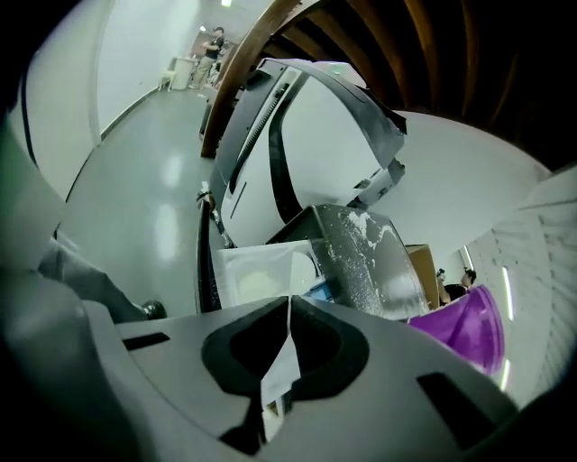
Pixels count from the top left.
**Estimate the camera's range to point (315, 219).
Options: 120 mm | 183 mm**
183 mm

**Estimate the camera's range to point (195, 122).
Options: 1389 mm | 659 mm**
1389 mm

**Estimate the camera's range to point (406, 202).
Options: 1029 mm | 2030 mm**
1029 mm

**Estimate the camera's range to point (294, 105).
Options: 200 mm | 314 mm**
314 mm

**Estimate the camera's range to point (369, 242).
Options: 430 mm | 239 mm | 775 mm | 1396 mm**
239 mm

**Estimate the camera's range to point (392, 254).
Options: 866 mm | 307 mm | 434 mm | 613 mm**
307 mm

